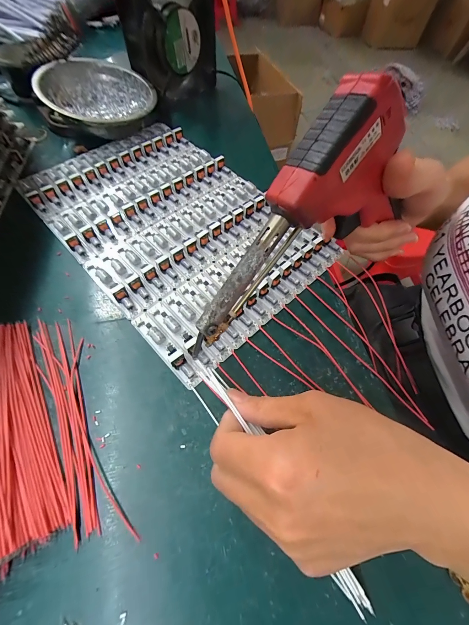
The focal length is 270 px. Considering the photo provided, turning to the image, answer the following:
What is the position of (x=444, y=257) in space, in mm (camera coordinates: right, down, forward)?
(176, -46, 227)

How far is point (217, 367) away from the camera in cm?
20.2

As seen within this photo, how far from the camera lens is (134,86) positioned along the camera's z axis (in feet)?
1.155

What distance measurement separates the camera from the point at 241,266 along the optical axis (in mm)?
162

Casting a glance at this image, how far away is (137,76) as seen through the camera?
353mm

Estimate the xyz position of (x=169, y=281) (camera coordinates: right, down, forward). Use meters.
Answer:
(-0.056, -0.027, 0.235)

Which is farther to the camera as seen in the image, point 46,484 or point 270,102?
point 270,102

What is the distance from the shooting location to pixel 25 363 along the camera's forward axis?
19.4 cm

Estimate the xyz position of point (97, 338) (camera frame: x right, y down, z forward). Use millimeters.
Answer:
(-107, 21, 211)

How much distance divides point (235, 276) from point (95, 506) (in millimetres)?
158

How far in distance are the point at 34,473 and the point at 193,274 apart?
0.173 m

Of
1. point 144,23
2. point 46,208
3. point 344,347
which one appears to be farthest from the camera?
point 144,23

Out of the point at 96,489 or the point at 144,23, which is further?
the point at 144,23

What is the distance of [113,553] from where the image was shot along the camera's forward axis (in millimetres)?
149

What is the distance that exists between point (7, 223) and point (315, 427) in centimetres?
33.5

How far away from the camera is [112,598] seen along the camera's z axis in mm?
140

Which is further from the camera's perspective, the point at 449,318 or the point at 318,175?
the point at 449,318

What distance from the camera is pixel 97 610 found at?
5.41 inches

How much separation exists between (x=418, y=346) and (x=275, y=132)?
952 mm

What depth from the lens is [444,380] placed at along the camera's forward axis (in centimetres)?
27.8

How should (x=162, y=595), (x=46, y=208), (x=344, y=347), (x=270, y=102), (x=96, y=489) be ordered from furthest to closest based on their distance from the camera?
(x=270, y=102), (x=46, y=208), (x=344, y=347), (x=96, y=489), (x=162, y=595)

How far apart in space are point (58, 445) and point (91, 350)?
65mm
